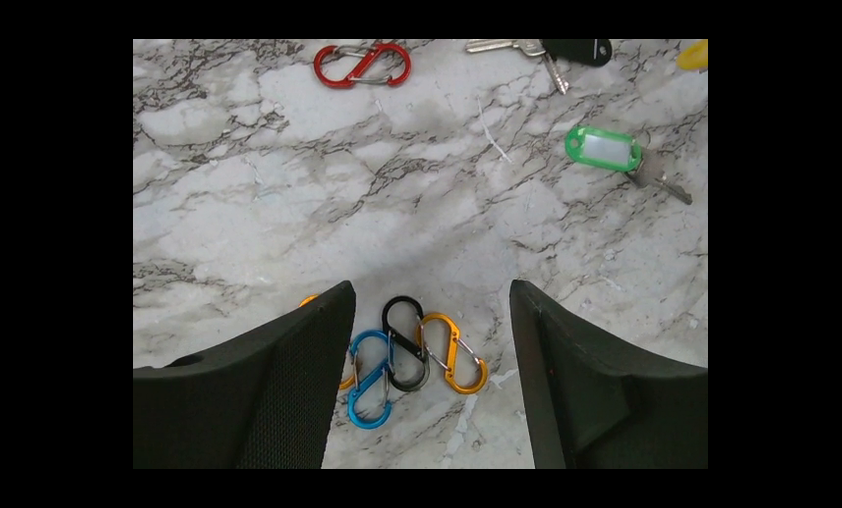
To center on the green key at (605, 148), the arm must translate right.
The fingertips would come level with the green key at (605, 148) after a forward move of 11.1 cm.
